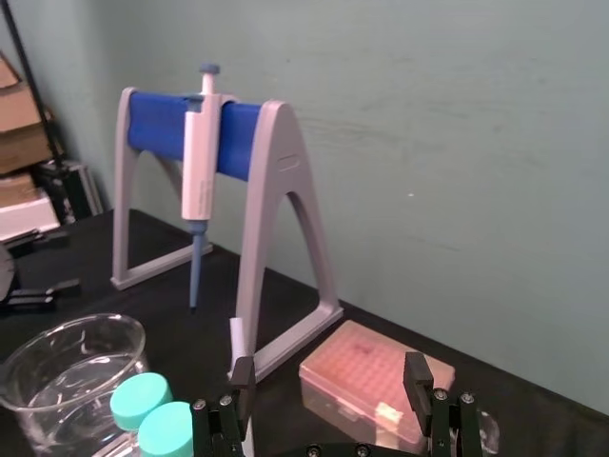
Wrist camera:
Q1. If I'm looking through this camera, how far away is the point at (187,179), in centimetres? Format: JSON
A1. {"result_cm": 35.6}

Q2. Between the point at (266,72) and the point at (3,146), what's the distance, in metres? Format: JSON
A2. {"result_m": 1.308}

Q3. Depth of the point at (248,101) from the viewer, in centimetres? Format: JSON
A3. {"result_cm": 85.9}

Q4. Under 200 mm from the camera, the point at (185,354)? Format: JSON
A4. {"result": false}

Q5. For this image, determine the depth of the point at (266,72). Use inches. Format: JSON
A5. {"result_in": 31.3}

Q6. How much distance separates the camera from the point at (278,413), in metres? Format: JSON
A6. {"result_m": 0.357}

